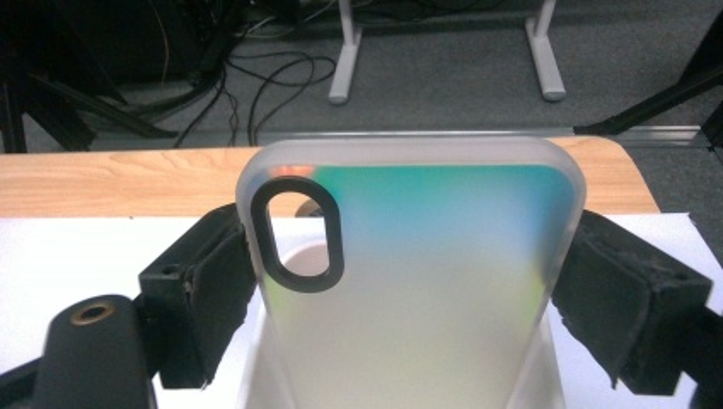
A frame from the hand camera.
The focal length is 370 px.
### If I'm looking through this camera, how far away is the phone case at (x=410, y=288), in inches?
3.4 inches.

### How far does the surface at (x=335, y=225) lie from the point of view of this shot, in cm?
7.7 centimetres.

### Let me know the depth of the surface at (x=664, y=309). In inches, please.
2.5 inches.

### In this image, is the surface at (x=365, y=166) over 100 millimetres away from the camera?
No.

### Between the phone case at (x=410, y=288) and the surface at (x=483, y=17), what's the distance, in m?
1.809 metres.

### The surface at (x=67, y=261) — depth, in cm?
27.3 centimetres.

